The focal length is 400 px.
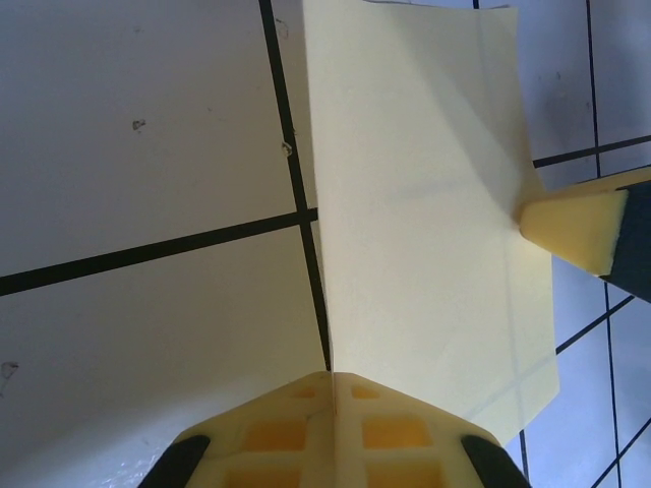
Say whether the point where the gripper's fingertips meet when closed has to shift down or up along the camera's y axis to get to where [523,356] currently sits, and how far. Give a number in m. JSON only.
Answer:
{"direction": "down", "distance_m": 0.020}

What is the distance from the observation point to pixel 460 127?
16.4cm

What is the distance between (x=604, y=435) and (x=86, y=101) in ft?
1.045

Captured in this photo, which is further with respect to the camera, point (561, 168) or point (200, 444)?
point (561, 168)

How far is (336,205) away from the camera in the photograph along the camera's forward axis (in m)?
0.132

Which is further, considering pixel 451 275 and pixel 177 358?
pixel 451 275

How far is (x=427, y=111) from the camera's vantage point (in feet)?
0.502

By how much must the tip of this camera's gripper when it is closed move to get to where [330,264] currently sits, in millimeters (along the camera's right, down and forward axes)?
(1, -28, 38)

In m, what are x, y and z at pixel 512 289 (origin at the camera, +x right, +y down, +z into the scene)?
(0.089, 0.020, 0.188)

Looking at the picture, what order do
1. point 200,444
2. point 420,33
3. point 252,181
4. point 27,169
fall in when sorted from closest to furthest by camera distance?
1. point 200,444
2. point 27,169
3. point 252,181
4. point 420,33

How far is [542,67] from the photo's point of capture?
195 millimetres

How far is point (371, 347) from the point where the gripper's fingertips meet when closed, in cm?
5.1

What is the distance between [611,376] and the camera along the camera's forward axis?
0.252 meters

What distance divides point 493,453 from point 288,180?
8.8cm

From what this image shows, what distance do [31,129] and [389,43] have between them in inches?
4.43

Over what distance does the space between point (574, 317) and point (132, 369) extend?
8.85 inches

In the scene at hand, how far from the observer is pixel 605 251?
0.490 feet

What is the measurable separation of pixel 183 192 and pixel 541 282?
7.04 inches

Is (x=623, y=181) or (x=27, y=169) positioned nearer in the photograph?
(x=27, y=169)

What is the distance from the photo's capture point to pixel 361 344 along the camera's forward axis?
14.0cm

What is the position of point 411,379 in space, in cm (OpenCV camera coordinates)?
(3.4, 5.1, 15.4)

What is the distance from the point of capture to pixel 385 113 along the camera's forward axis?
0.465 feet

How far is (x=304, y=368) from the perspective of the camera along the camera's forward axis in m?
0.128

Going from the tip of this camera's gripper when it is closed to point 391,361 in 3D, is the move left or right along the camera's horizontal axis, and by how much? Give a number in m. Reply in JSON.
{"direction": "right", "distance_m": 0.023}

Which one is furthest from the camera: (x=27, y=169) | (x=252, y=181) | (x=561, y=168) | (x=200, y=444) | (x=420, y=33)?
(x=561, y=168)

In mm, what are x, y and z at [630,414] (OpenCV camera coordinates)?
(208, 114, 270)

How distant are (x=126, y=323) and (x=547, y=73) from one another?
215 mm
